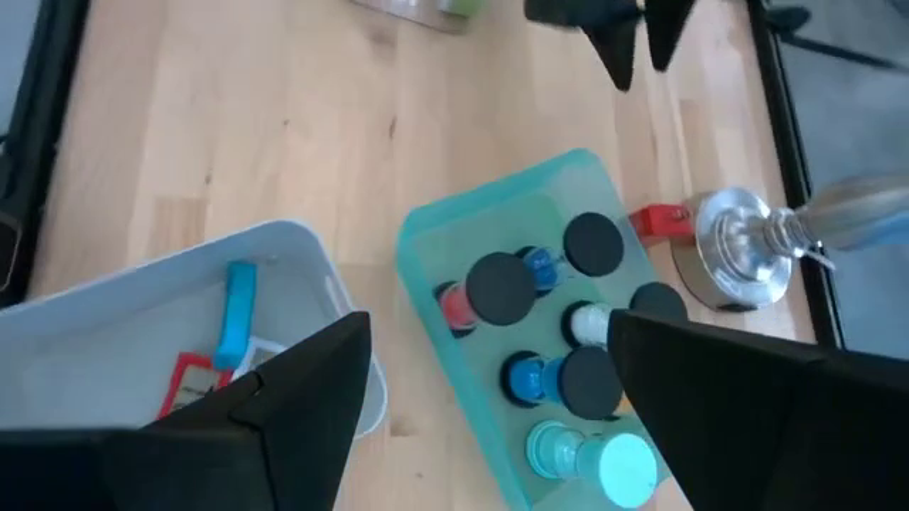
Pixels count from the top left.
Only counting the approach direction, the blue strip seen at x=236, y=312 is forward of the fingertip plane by 16.4 cm.
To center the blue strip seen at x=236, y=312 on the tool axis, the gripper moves 14.8 cm to the left and 8.2 cm down.
